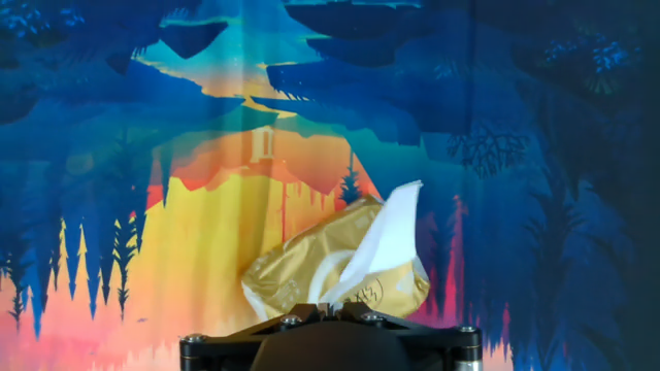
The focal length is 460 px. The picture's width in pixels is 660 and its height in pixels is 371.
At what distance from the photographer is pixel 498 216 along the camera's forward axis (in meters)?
0.420

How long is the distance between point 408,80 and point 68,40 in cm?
28.2

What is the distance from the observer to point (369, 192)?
40.7cm

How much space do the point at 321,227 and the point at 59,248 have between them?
0.218 metres

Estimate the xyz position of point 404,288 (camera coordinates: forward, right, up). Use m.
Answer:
(0.355, 0.054, -0.073)

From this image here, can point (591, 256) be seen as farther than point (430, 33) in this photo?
Yes

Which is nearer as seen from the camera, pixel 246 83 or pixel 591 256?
pixel 246 83

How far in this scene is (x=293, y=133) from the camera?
39.9 cm

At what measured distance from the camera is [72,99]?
1.248 ft

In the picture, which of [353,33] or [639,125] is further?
[639,125]

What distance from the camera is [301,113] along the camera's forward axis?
399mm

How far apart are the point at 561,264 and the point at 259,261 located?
0.274 meters

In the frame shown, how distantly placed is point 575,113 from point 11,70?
0.481m

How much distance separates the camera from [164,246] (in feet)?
1.292

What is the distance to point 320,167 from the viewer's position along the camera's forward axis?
1.321ft

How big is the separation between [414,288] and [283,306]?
10.3 centimetres

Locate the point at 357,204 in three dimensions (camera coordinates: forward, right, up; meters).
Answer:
(0.384, 0.019, -0.010)

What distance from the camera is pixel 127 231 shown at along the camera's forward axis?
391mm

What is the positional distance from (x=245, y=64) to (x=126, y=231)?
0.563 ft

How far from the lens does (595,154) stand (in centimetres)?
42.5

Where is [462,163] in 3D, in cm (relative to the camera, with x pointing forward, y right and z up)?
(41.3, 11.4, 2.6)
